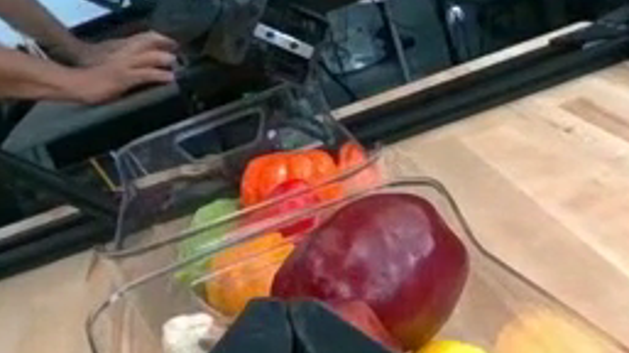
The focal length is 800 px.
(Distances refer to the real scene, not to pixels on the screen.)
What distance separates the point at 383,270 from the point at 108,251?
45.7 cm

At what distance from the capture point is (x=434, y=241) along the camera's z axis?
13.05 inches

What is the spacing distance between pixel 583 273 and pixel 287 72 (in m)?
0.269

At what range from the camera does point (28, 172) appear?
73.6 cm

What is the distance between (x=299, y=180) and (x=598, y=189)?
20.0cm

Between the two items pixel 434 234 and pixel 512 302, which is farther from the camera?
pixel 512 302

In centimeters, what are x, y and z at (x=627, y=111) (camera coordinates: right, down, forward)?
(24.7, -5.1, 66.8)

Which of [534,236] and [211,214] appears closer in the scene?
[534,236]

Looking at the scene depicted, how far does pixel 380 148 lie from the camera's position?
30.29 inches

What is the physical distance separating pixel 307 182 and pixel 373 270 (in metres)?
0.256

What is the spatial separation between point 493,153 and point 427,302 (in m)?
0.372

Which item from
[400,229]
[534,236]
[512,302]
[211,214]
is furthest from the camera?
[211,214]

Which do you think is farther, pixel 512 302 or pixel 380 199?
pixel 512 302

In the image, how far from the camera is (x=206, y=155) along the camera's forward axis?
701 millimetres

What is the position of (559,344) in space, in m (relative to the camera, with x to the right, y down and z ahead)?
(0.120, 0.084, 0.410)

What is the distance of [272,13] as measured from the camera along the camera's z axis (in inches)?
23.69

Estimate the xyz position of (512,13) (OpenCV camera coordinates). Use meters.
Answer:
(0.616, -0.514, 2.622)

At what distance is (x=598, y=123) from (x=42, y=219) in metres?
0.566

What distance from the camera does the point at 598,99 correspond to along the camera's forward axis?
2.355 feet

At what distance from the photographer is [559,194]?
569 millimetres

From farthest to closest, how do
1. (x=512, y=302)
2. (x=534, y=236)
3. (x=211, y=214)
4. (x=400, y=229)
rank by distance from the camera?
(x=211, y=214) → (x=534, y=236) → (x=512, y=302) → (x=400, y=229)

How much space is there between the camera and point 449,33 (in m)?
2.664

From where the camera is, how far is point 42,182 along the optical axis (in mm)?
739
